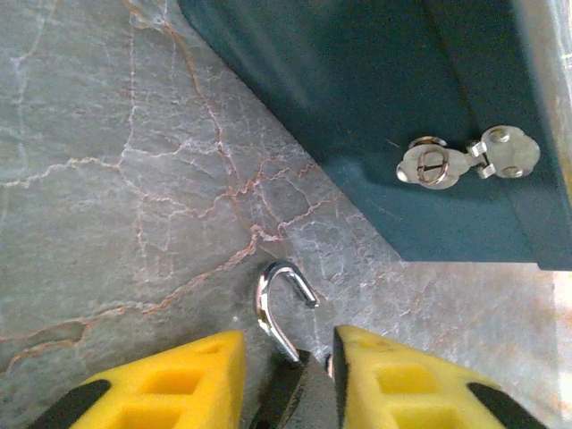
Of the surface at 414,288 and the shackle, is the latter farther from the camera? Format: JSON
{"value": false}
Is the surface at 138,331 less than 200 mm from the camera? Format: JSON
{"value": true}
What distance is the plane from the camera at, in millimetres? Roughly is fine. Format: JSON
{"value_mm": null}
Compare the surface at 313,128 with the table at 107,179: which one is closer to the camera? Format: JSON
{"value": "table at 107,179"}
